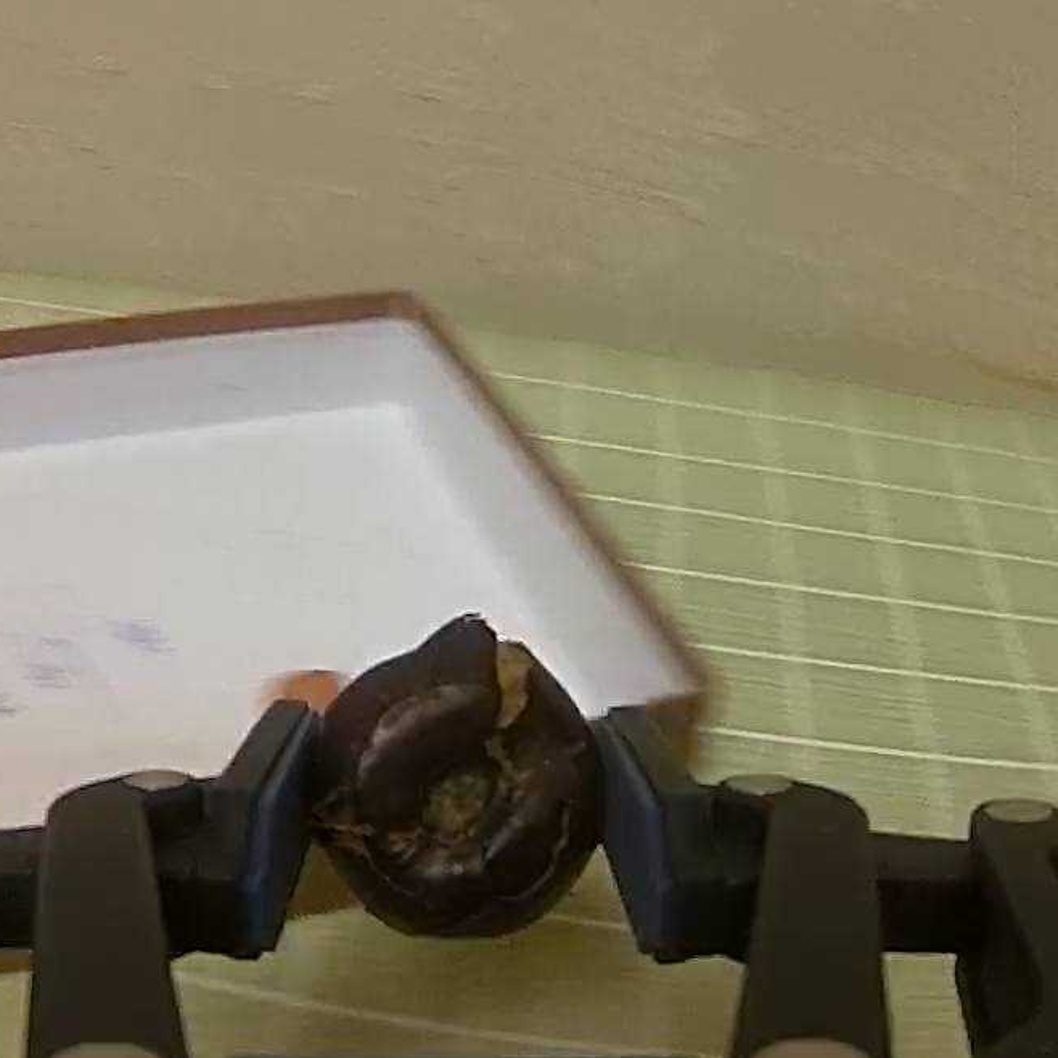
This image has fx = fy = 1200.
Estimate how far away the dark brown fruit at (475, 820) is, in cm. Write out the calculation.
Actual span ≈ 3.5 cm
Endpoints: (381, 663), (534, 918)
Span in the image = √((534 − 381)² + (918 − 663)²) = 297 px
Depth = focal length × actual span / span in the image = 1200 × 3.5 / 297 = 14.1 cm
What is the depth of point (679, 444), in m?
0.42
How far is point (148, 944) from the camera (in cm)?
7.6
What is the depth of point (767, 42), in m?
0.43
